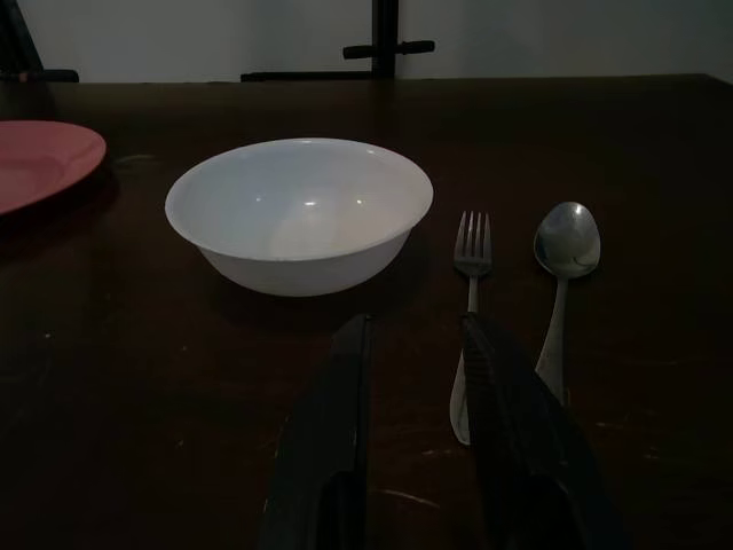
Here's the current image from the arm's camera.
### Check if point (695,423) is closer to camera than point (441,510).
No

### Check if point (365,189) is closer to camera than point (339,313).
No

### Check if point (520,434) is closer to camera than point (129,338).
Yes

